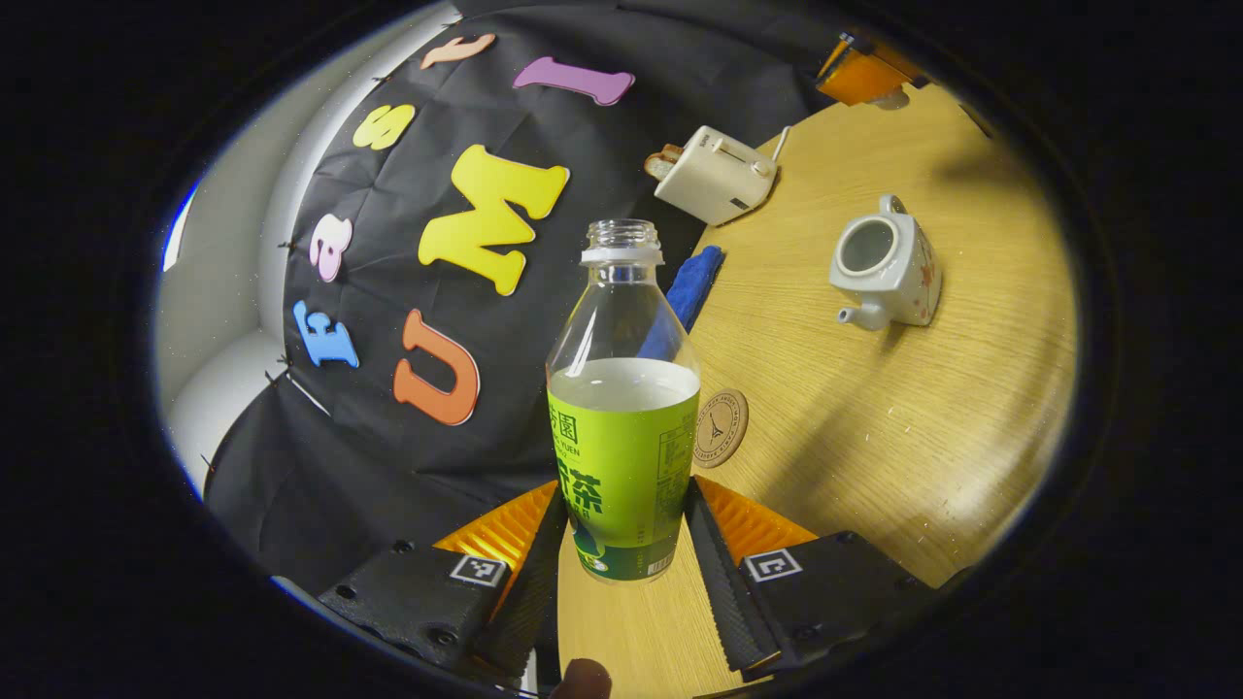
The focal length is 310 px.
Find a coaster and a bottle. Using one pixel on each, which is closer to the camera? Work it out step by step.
Coaster: at (722, 414), depth: about 27.6 cm
Bottle: at (623, 365), depth: about 9.9 cm
Comparison: 9.9 < 27.6
Closer: bottle
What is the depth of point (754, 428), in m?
0.232
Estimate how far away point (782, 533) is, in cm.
8.2
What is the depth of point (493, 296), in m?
0.625
